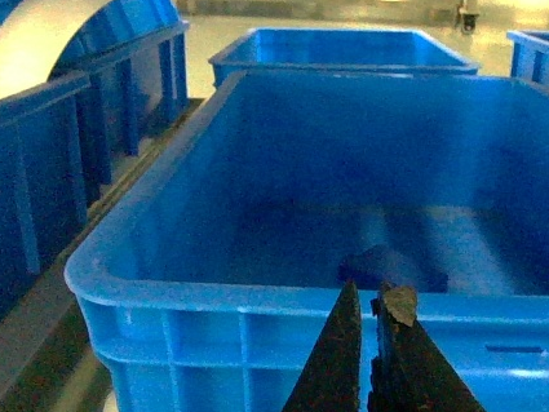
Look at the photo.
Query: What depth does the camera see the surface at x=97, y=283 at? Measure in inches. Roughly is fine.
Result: 7
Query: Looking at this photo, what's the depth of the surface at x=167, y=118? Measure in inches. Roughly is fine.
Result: 36
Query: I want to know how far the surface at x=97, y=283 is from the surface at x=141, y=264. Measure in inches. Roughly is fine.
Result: 2
